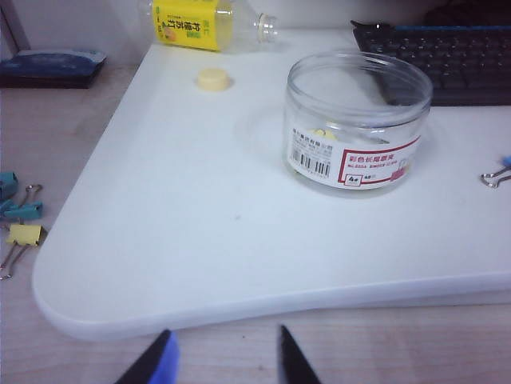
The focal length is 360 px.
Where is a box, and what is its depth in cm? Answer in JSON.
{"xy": [357, 120], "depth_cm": 21.5}
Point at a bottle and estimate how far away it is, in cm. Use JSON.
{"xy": [206, 20], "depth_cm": 42.3}
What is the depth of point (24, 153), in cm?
35.8
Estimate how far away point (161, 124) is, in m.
0.325
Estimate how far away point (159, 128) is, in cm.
32.0
